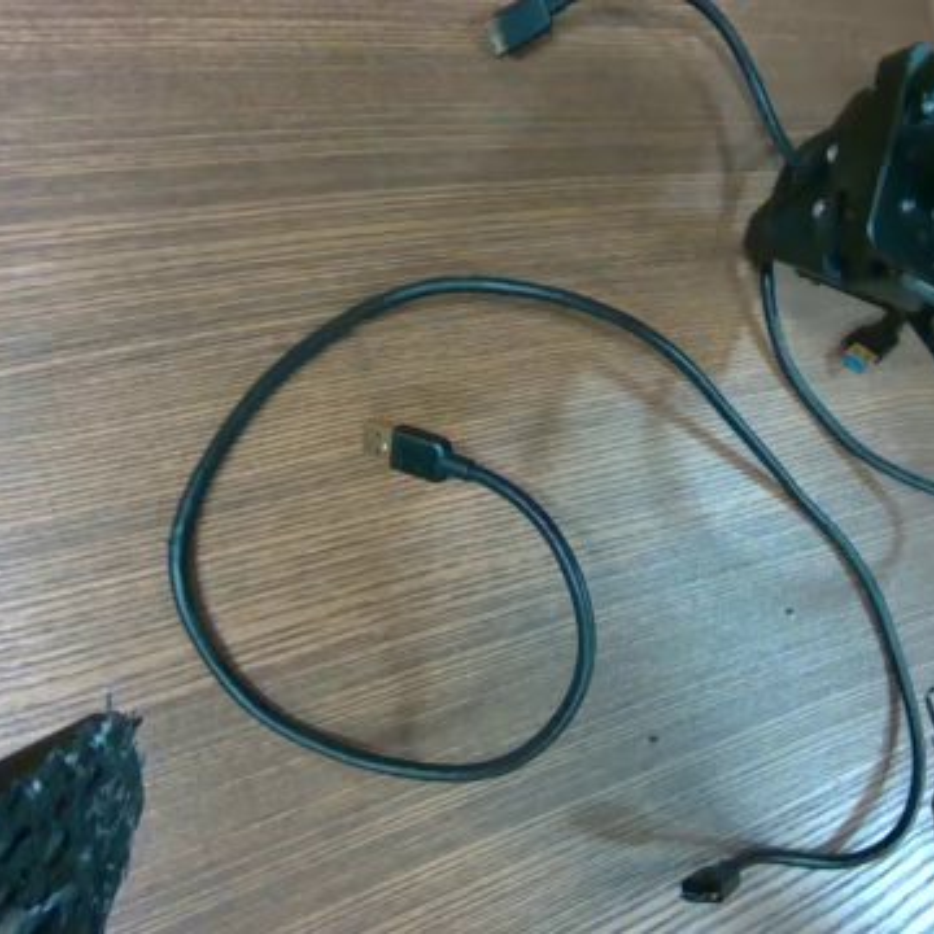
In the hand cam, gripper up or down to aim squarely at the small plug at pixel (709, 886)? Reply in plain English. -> Down.
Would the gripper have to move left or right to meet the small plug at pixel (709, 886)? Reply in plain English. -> Right, no doubt.
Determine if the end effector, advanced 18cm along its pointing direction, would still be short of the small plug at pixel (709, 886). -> No.
